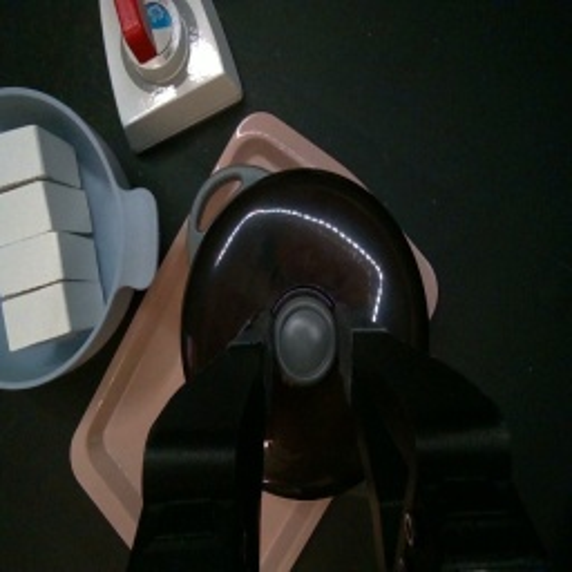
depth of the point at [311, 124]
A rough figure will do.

The point at [311, 124] sits about 243 mm away.

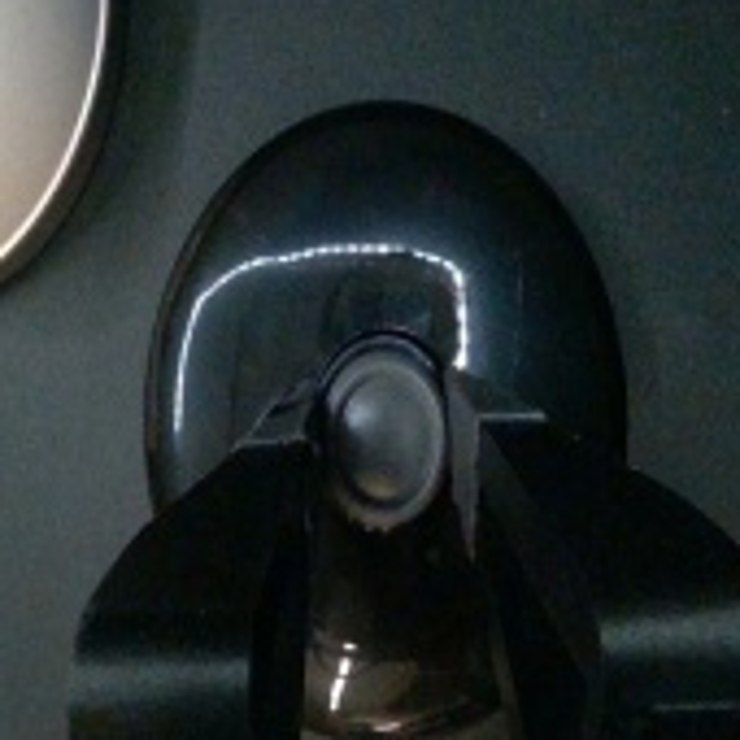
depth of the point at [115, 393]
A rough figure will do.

The point at [115, 393] sits about 203 mm away.

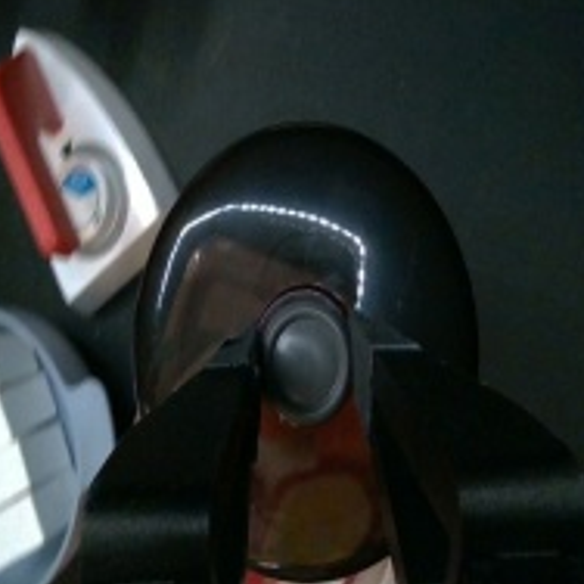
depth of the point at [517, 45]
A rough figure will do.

The point at [517, 45] sits about 255 mm away.

